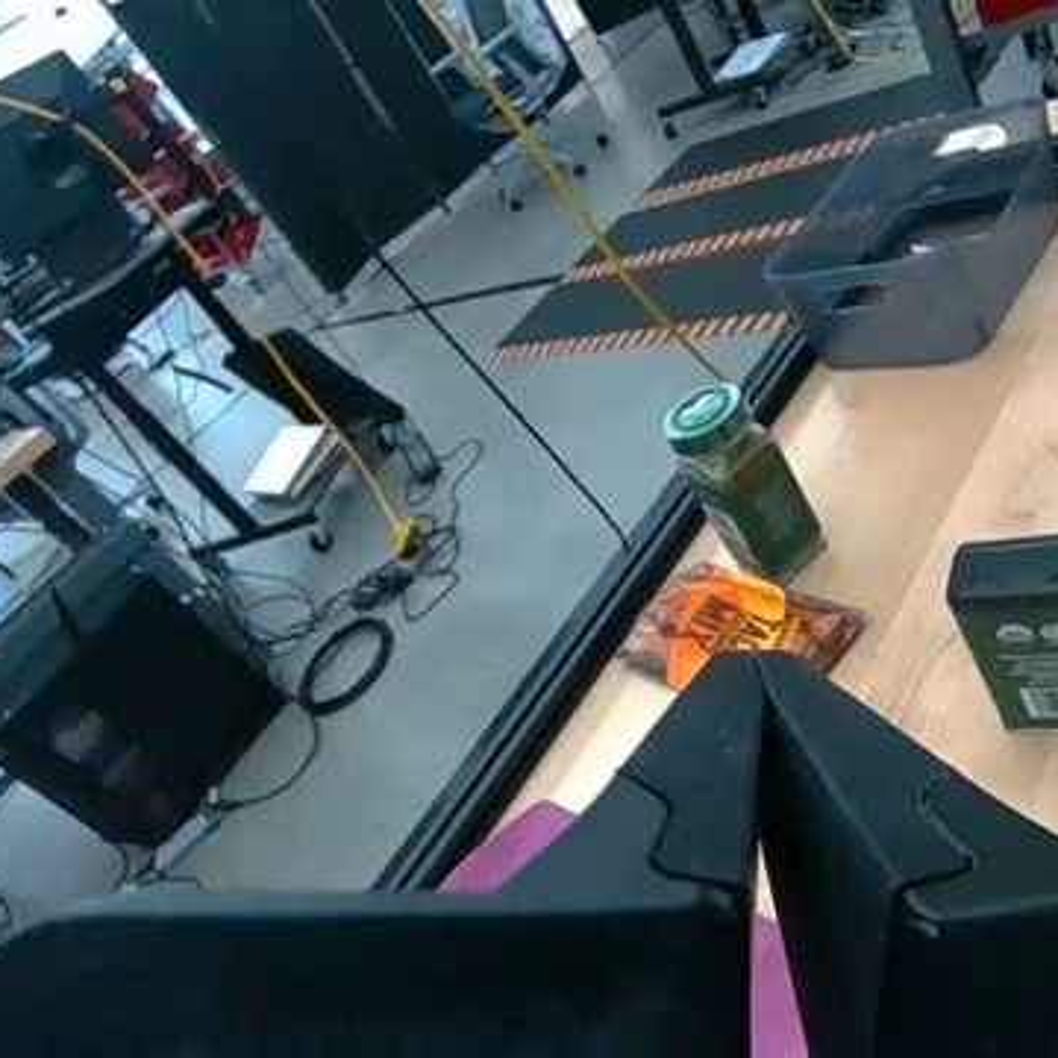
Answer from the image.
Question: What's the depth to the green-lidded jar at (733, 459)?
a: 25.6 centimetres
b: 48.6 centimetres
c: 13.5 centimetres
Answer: b

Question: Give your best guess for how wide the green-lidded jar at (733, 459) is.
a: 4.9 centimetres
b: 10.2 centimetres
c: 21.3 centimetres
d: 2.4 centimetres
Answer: a

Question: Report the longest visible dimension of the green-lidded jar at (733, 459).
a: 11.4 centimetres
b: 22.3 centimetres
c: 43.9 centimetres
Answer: a

